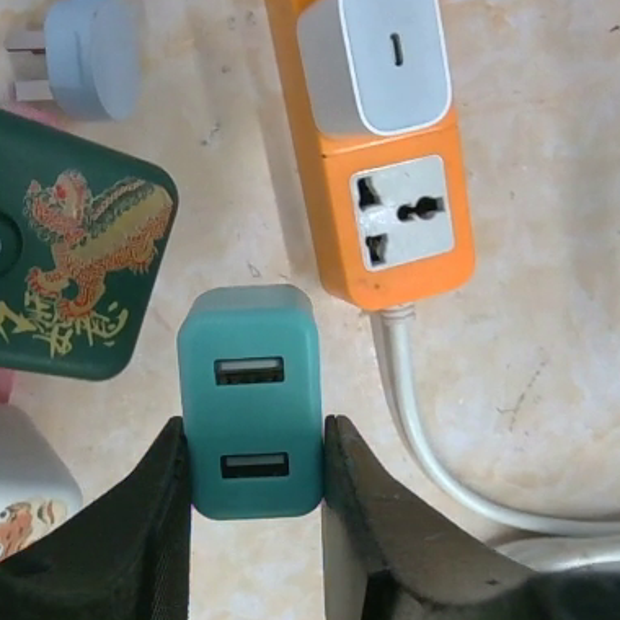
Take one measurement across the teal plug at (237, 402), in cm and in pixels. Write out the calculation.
Actual size: about 2.5 cm
Opposite edges: (183, 405), (320, 399)
Apparent size = sqrt((320 - 183)^2 + (405 - 399)^2) = 137 px
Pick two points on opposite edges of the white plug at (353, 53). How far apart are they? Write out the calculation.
Actual size: about 4.1 cm
Opposite edges: (303, 62), (443, 39)
Apparent size = sqrt((443 - 303)^2 + (62 - 39)^2) = 142 px
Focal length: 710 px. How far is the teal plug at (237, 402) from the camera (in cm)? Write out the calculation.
Depth = focal length * actual size / apparent size = 710 * 2.5 / 137 = 13.0 cm
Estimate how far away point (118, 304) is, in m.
0.173
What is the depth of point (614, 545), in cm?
30.6
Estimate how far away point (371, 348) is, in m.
0.283
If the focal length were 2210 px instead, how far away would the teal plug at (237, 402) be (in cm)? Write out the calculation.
Depth = focal length * actual size / apparent size = 2210 * 2.5 / 137 = 40.3 cm
